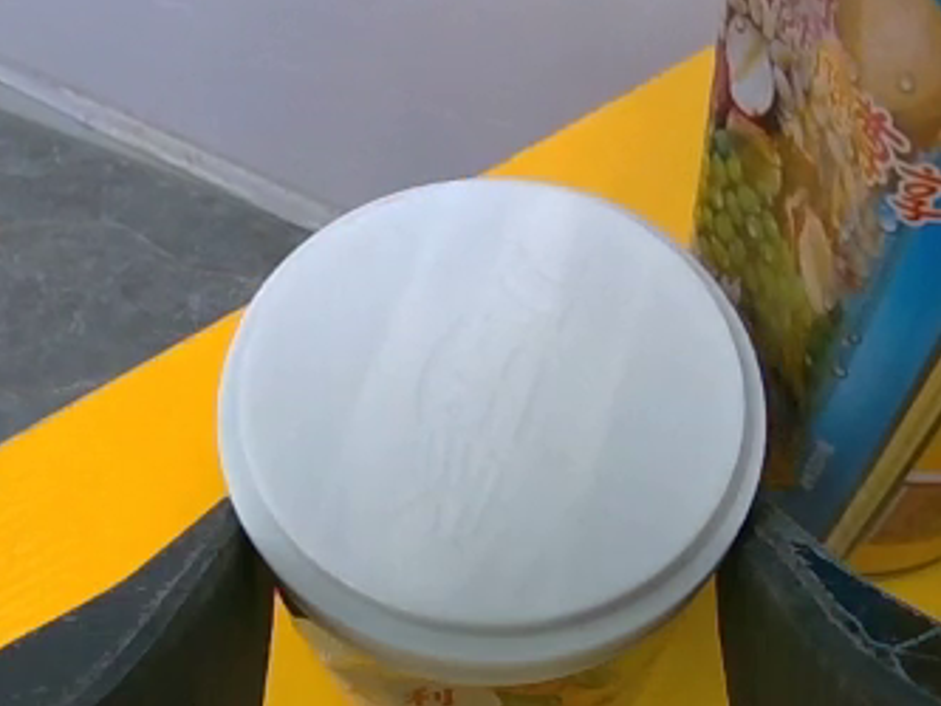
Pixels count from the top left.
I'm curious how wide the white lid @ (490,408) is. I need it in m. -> 0.061 metres
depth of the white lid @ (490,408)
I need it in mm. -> 126 millimetres
